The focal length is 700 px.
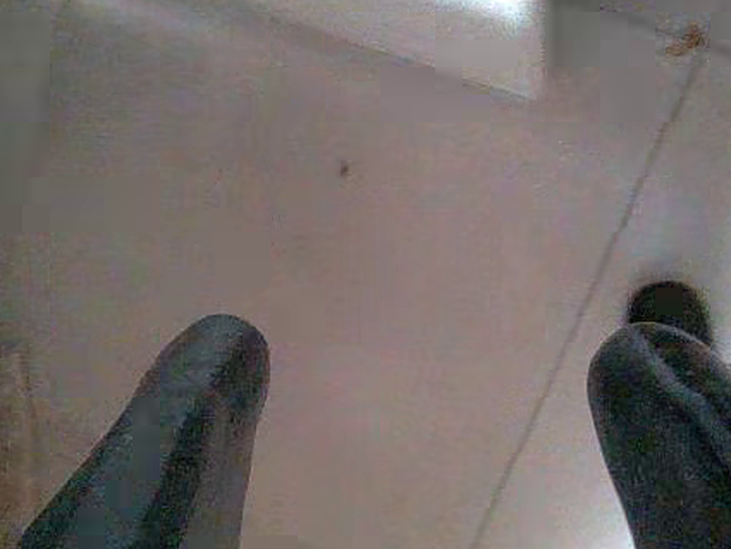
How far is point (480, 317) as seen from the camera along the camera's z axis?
63.1 centimetres

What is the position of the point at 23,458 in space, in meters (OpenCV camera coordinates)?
(-0.402, 0.217, 0.823)

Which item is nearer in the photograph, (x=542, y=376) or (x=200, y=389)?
(x=200, y=389)

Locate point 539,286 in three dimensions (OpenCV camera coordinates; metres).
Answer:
(0.153, 0.011, 0.615)

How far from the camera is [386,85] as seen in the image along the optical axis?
634 millimetres

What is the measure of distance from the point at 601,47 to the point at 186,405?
586mm

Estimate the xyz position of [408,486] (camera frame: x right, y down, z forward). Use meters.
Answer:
(0.041, 0.203, 0.661)

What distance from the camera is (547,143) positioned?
60.2 cm

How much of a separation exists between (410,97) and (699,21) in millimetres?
241

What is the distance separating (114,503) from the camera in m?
0.062

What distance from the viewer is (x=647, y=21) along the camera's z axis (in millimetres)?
572

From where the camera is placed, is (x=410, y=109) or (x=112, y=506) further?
(x=410, y=109)

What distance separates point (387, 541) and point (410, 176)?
35.1cm

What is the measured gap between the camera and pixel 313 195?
0.668 m

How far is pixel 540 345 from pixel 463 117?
21.1 cm

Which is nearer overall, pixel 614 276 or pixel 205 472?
pixel 205 472

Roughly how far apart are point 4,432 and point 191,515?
2.909 feet

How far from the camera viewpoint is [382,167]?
0.645 metres

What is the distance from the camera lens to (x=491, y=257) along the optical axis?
24.56 inches

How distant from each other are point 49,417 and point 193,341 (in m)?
0.808

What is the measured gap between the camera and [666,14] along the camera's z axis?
567mm
